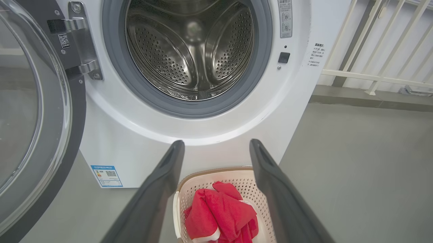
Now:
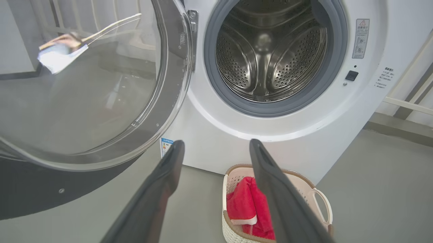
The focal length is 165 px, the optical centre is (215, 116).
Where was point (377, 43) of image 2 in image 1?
[302, 17]
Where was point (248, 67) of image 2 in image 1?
[183, 61]
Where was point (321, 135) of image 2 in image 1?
[267, 124]
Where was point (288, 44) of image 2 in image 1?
[220, 30]
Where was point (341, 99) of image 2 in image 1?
[279, 84]
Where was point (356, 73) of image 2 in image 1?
[287, 54]
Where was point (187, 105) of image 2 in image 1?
[108, 122]
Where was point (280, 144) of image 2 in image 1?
[229, 143]
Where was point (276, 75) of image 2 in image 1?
[216, 66]
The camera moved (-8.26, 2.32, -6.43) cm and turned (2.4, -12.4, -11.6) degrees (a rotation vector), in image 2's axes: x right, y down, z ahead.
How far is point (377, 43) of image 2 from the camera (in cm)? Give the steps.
In image 1: (302, 17)
Lens distortion: too large to triangulate
Depth by eye ≈ 34.1 cm
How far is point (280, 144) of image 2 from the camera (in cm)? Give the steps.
In image 1: (229, 143)
Lens distortion: small
With the camera's turn undone = (229, 143) rotated by (-2.4, 12.4, 11.6) degrees = (259, 157)
Disparity in x = 259 - 280 = -21 px
Pixels from centre = 259 - 215 = 44 px
Depth = (focal length × move right - pixels from centre × move ahead) / disparity = (165 × (-8.26) - 44 × (-6.43)) / (-21) = (-1362.9 - (-282.92)) / (-21) = -1079.98 / (-21) = 51.4 cm
